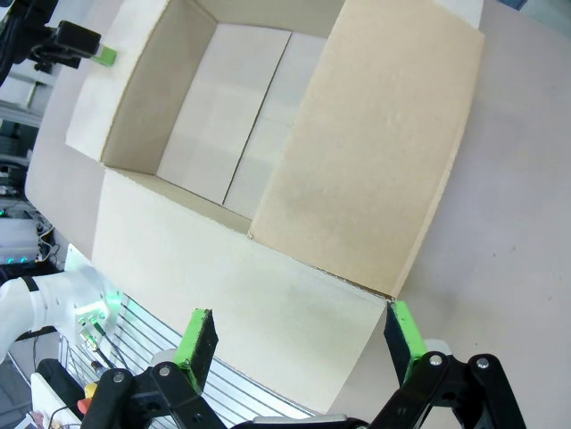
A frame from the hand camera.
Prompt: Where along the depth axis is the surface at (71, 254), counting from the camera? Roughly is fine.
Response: The depth is 70 centimetres.

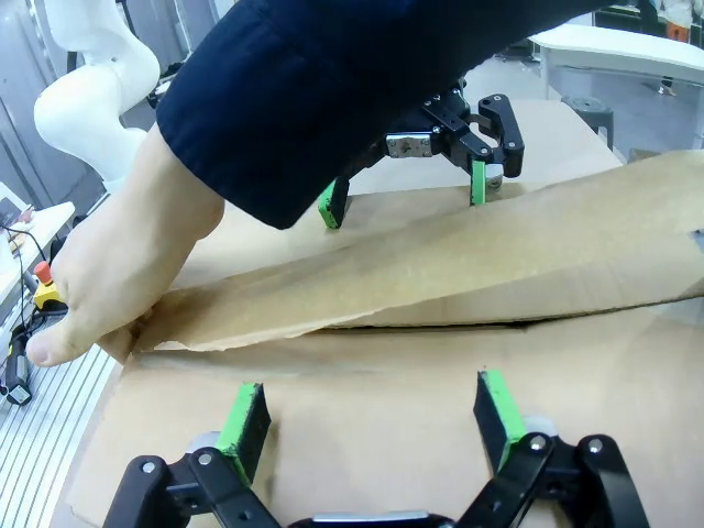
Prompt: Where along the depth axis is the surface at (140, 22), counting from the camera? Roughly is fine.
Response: The depth is 319 centimetres.

